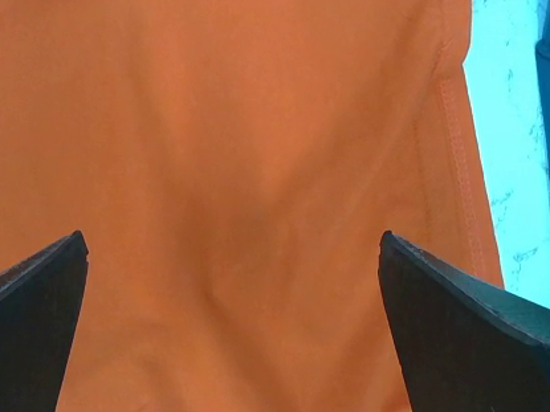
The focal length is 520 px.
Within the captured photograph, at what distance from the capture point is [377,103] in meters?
0.283

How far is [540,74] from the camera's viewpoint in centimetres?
31.0

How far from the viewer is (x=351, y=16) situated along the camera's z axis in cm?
28.5

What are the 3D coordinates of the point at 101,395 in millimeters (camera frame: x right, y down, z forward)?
(-80, 87, 236)

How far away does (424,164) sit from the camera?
11.28 inches

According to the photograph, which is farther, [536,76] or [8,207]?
[536,76]

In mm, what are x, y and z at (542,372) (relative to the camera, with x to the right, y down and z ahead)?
(37, 23, 75)

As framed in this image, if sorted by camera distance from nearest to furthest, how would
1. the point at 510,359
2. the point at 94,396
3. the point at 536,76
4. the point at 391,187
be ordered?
the point at 510,359 → the point at 94,396 → the point at 391,187 → the point at 536,76

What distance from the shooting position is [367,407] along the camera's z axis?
10.43 inches

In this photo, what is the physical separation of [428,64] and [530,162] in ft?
0.281

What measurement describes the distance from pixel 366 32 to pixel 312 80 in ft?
0.141

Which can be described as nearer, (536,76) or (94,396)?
(94,396)

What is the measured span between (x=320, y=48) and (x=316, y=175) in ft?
0.231

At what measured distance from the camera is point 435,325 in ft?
0.369

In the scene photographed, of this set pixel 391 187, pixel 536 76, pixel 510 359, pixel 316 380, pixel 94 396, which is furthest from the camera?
pixel 536 76

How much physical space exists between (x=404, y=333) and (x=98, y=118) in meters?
0.186

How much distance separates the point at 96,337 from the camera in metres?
0.239

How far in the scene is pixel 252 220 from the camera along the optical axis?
0.262 meters

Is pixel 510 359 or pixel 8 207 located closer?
pixel 510 359

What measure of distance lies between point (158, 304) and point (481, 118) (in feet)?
0.674

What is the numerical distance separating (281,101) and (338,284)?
0.099 m

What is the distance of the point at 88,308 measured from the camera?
0.240 metres

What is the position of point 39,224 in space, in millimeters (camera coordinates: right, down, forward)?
(-113, 9, 241)
